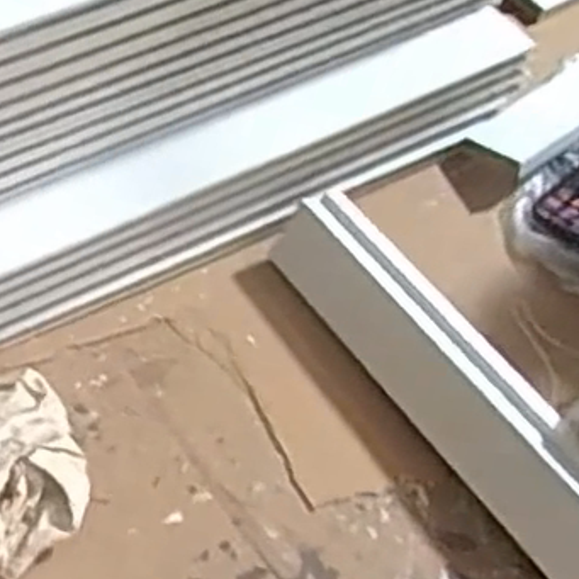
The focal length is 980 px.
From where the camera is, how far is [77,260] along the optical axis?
612 mm

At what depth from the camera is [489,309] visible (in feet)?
2.38

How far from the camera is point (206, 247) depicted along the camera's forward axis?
67.5 centimetres

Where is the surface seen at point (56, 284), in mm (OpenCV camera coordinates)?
(-148, -3, 610)

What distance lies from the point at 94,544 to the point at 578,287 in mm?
381

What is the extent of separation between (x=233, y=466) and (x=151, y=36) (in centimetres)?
26.1

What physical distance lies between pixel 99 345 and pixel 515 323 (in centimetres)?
29.0

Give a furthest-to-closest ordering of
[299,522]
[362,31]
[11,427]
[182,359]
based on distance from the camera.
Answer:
1. [362,31]
2. [182,359]
3. [299,522]
4. [11,427]

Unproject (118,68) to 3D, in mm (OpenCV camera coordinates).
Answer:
(-100, -129, 567)

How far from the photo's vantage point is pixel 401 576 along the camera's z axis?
1.890ft

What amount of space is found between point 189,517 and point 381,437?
0.443 feet

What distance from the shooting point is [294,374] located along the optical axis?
2.164 ft

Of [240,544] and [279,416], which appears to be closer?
[240,544]

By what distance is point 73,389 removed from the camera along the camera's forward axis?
0.62 metres

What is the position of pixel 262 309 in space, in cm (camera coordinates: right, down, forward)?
(-2.0, 1.4, 68.8)

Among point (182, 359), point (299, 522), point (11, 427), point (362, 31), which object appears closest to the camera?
point (11, 427)

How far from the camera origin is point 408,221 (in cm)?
77.1

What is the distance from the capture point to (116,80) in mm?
575

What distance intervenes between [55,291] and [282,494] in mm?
190

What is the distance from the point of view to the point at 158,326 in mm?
660

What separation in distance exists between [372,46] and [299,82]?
0.222 feet

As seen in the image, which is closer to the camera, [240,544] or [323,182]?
[240,544]

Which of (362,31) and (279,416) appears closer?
(279,416)
